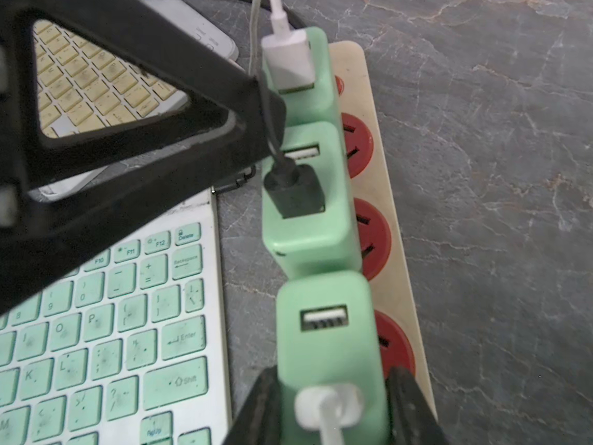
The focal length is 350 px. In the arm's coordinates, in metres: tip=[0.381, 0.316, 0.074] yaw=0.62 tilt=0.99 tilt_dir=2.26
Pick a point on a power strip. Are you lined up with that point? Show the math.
Power strip: pixel (383, 263)
Going straight down, the gripper lands at: (335, 386)
Error right in the picture ≈ 0.016 m
Error up in the picture ≈ 0.038 m
Picture right, in the arm's axes = (cos(yaw), sin(yaw)) = (cos(0.62), sin(0.62)) = (0.814, 0.581)
Picture up, in the arm's axes = (-sin(yaw), cos(yaw)) = (-0.581, 0.814)
Move = error right × picture right + error up × picture up = 0.016 × (0.814, 0.581) + 0.038 × (-0.581, 0.814) = (-0.009, 0.040) m
Goal = tip + move = (0.381, 0.316) + (-0.009, 0.040) = (0.372, 0.356) m
Distance to move = √((-0.009)² + 0.040²) = 0.041 m
Lined up (within 0.02 m)? 0.041 ≥ 0.02, so no
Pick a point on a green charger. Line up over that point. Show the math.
Green charger: pixel (325, 313)
Going straight down, the gripper lands at: (335, 386)
Error right in the picture ≈ -0.001 m
Error up in the picture ≈ 0.016 m
Picture right, in the arm's axes = (cos(yaw), sin(yaw)) = (cos(0.62), sin(0.62)) = (0.814, 0.581)
Picture up, in the arm's axes = (-sin(yaw), cos(yaw)) = (-0.581, 0.814)
Move = error right × picture right + error up × picture up = -0.001 × (0.814, 0.581) + 0.016 × (-0.581, 0.814) = (-0.010, 0.012) m
Goal = tip + move = (0.381, 0.316) + (-0.010, 0.012) = (0.371, 0.328) m
Distance to move = √((-0.010)² + 0.012²) = 0.016 m
Lined up already (within 0.02 m)? 0.016 < 0.02, so yes
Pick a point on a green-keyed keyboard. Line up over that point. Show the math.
Green-keyed keyboard: pixel (76, 402)
Going straight down, the gripper lands at: (335, 386)
Error right in the picture ≈ -0.123 m
Error up in the picture ≈ -0.005 m
Picture right, in the arm's axes = (cos(yaw), sin(yaw)) = (cos(0.62), sin(0.62)) = (0.814, 0.581)
Picture up, in the arm's axes = (-sin(yaw), cos(yaw)) = (-0.581, 0.814)
Move = error right × picture right + error up × picture up = -0.123 × (0.814, 0.581) + (-0.005) × (-0.581, 0.814) = (-0.097, -0.076) m
Goal = tip + move = (0.381, 0.316) + (-0.097, -0.076) = (0.284, 0.240) m
Distance to move = √((-0.097)² + (-0.076)²) = 0.123 m
Lined up already (within 0.02 m)? 0.123 ≥ 0.02, so no
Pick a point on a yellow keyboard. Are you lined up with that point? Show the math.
Yellow keyboard: pixel (96, 92)
Going straight down, the gripper lands at: (335, 386)
Error right in the picture ≈ -0.172 m
Error up in the picture ≈ 0.168 m
Picture right, in the arm's axes = (cos(yaw), sin(yaw)) = (cos(0.62), sin(0.62)) = (0.814, 0.581)
Picture up, in the arm's axes = (-sin(yaw), cos(yaw)) = (-0.581, 0.814)
Move = error right × picture right + error up × picture up = -0.172 × (0.814, 0.581) + 0.168 × (-0.581, 0.814) = (-0.238, 0.037) m
Goal = tip + move = (0.381, 0.316) + (-0.238, 0.037) = (0.143, 0.353) m
Distance to move = √((-0.238)² + 0.037²) = 0.241 m
Lined up (within 0.02 m)? 0.241 ≥ 0.02, so no
